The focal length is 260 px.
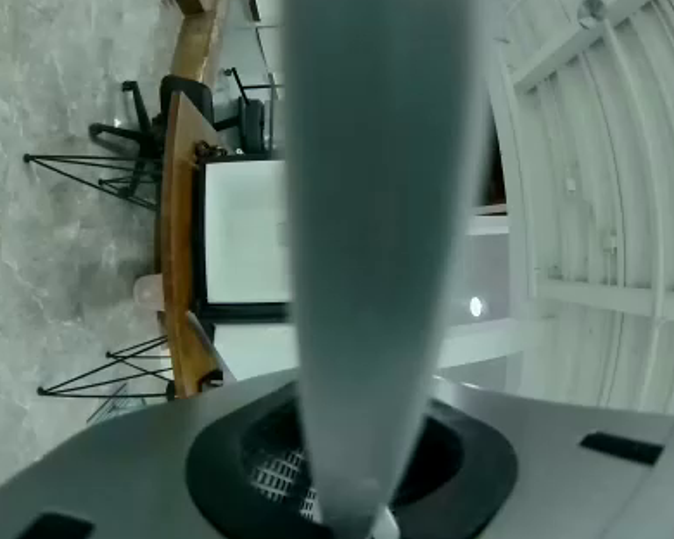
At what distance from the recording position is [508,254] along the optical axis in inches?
80.54

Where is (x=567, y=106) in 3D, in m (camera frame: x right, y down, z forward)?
(1.708, -1.165, 1.308)

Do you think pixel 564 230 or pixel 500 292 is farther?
pixel 500 292

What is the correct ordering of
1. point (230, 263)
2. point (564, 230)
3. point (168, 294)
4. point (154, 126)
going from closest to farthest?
point (168, 294), point (230, 263), point (154, 126), point (564, 230)

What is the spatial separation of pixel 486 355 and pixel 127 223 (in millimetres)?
2492

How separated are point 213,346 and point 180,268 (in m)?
0.245

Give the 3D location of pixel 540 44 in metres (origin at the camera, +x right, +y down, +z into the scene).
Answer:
(1.589, -1.717, 1.264)

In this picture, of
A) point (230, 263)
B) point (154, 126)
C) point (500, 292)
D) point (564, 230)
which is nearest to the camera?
point (230, 263)

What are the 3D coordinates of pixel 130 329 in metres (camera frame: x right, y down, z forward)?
(-1.149, 0.355, 1.241)

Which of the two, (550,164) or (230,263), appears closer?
(230,263)

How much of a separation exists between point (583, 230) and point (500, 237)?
27.74 inches

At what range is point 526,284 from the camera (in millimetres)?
1780

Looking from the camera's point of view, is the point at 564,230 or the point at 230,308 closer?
the point at 230,308

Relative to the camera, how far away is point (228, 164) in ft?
2.085

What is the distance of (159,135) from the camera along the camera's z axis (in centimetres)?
111.2

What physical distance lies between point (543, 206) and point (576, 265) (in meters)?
0.516

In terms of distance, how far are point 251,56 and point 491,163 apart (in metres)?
2.753

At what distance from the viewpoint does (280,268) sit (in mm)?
870

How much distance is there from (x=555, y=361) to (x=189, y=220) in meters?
2.636

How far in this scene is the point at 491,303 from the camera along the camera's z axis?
2.094 m

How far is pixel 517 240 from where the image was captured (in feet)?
5.989

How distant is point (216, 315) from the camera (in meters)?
0.633

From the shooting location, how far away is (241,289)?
860mm
